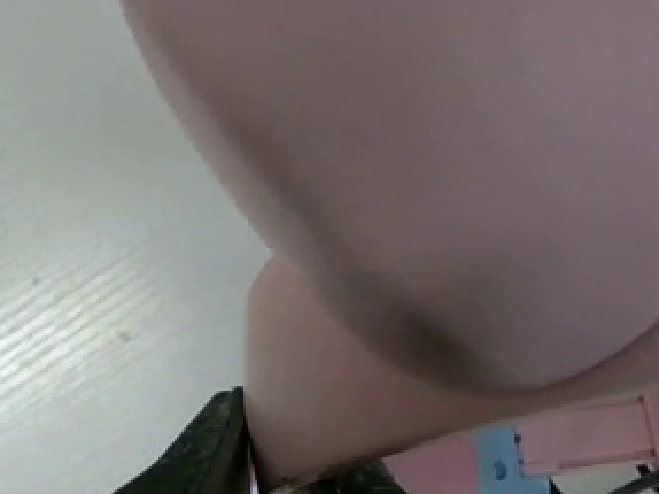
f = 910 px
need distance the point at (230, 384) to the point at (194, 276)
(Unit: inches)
Approximately 2.0 inches.

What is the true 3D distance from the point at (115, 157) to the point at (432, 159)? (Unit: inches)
Roughly 13.5 inches.

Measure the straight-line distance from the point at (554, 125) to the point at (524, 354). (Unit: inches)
About 0.9 inches apart.

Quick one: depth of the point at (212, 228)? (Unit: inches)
Roughly 16.0 inches from the viewpoint.

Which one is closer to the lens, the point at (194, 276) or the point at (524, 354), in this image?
It looks like the point at (524, 354) is nearer.

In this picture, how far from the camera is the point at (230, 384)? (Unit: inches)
Around 15.9 inches.

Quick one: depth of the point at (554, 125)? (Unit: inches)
Somewhere near 2.9 inches.

